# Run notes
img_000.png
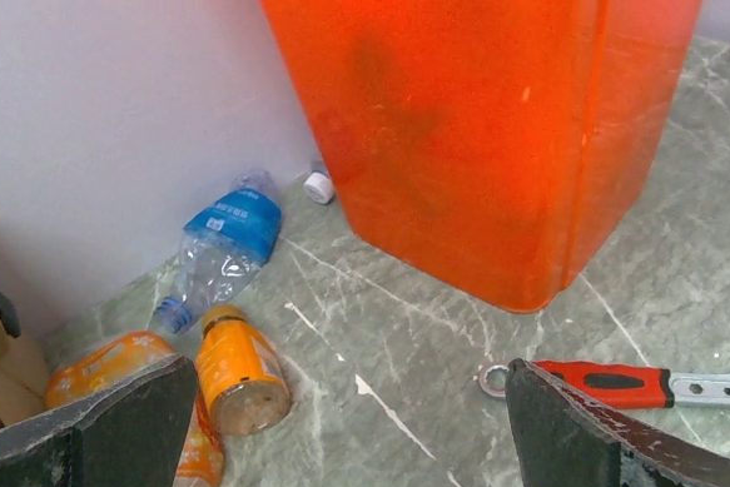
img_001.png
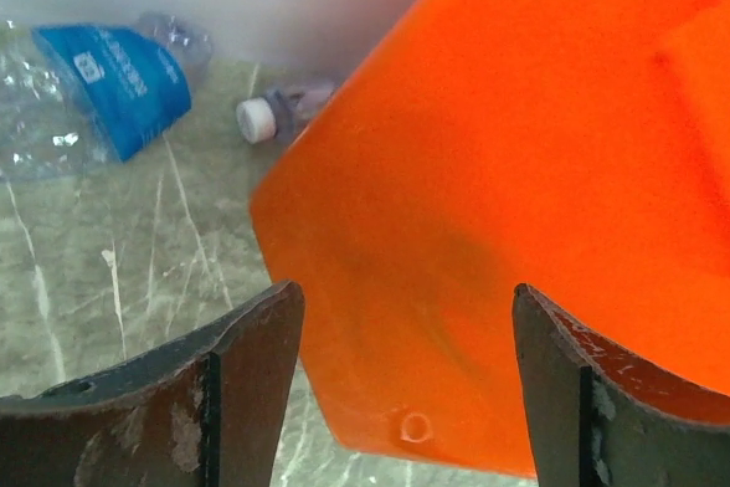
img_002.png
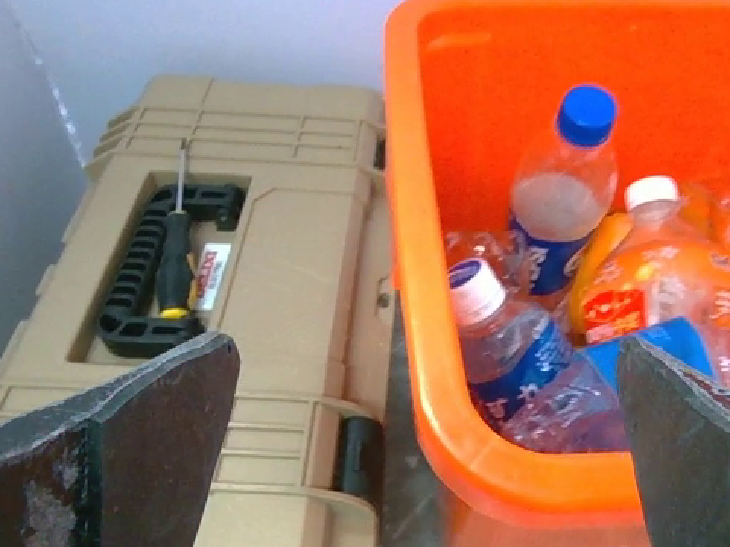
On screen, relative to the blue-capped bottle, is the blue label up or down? down
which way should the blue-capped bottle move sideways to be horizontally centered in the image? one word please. left
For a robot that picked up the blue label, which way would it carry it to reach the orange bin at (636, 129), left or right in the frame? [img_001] right
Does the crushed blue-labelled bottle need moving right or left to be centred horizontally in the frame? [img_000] right
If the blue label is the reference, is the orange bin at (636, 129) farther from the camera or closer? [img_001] closer
